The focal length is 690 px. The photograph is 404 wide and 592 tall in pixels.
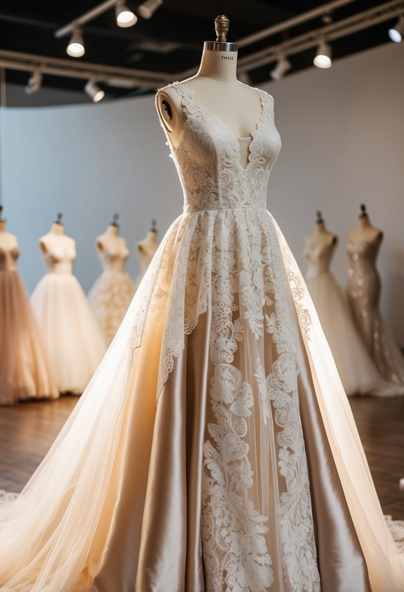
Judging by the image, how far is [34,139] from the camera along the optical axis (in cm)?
973

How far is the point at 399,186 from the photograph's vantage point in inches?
290

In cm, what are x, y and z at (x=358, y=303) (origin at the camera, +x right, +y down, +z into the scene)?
(158, 8, 693)

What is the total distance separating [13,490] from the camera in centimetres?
338

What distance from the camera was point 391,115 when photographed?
7.43 meters

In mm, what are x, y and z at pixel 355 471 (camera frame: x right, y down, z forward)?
(530, 606, 2385)

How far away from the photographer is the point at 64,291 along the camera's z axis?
23.0 feet

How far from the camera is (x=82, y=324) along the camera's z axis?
274 inches

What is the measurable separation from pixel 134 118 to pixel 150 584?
833cm

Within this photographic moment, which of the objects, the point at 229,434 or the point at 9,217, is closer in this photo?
the point at 229,434

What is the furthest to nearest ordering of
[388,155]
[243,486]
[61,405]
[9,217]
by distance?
[9,217]
[388,155]
[61,405]
[243,486]

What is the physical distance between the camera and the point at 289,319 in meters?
2.26

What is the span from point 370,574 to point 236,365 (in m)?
0.83

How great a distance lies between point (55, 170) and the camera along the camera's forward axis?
9945 millimetres

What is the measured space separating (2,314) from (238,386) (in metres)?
4.75

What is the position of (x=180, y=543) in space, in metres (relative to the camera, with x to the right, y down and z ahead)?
(-0.07, 0.74, 2.06)

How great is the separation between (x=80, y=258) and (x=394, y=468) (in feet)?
22.8

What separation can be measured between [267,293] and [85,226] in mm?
7982

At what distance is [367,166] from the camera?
7664mm

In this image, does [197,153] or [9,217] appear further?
[9,217]

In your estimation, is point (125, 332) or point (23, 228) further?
point (23, 228)

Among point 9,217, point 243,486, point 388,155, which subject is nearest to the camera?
point 243,486

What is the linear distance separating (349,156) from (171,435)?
6.33m
